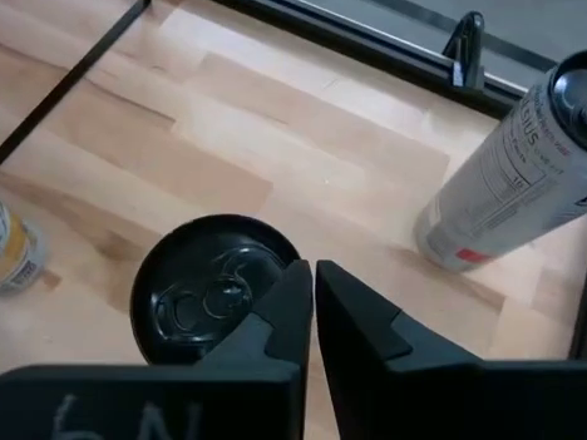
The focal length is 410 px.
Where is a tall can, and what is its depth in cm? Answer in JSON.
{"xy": [586, 141], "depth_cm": 14.8}
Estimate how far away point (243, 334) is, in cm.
6.6
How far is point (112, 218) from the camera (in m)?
0.295
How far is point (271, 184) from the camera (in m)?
0.307
